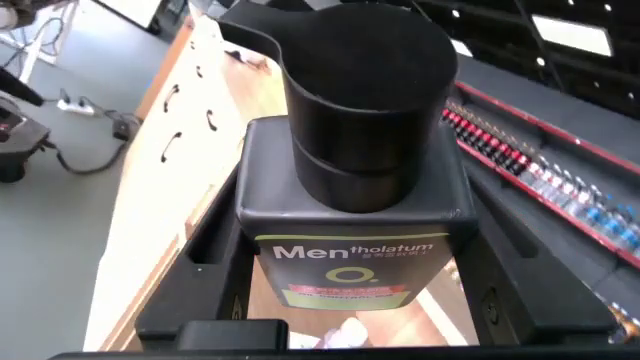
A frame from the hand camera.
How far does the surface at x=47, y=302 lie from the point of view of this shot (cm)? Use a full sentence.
The camera is separated from the surface at x=47, y=302 by 108cm.

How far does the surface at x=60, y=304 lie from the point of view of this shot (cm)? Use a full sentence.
The camera is separated from the surface at x=60, y=304 by 110cm.

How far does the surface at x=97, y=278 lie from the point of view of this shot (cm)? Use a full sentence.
The camera is separated from the surface at x=97, y=278 by 124cm.

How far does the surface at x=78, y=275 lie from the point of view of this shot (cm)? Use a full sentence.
The camera is separated from the surface at x=78, y=275 by 122cm.

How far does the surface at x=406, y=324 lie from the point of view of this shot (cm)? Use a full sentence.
The camera is separated from the surface at x=406, y=324 by 73cm.

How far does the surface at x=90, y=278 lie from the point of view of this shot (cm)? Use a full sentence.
The camera is separated from the surface at x=90, y=278 by 123cm.

